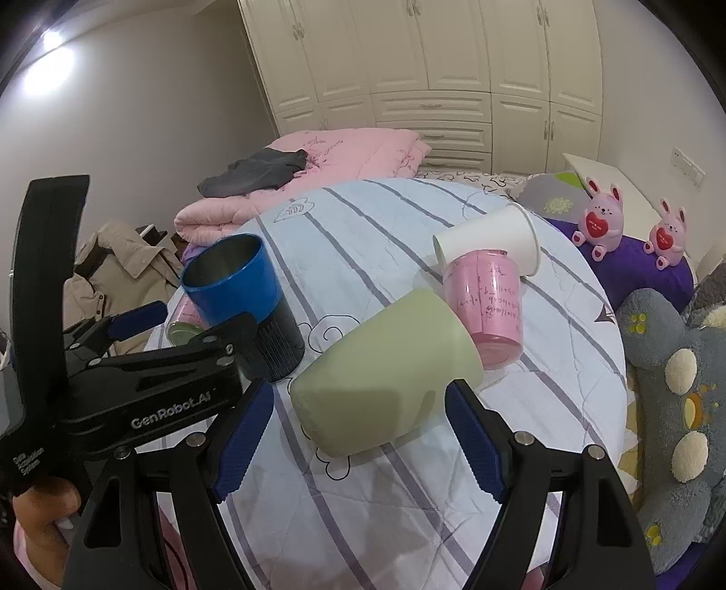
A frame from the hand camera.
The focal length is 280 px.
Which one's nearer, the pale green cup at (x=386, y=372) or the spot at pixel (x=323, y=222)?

the pale green cup at (x=386, y=372)

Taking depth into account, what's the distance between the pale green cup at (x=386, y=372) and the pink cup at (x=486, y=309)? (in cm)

about 8.1 cm

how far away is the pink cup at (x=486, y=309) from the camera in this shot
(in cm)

about 17.0 cm

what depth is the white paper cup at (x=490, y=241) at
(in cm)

about 21.3 cm

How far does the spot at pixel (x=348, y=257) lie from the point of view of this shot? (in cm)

about 32.3 cm

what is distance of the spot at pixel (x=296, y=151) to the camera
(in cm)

about 106.7 cm

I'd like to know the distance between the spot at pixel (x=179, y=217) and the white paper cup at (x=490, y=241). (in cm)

about 130.4 cm

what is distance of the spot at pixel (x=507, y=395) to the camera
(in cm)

about 18.1 cm

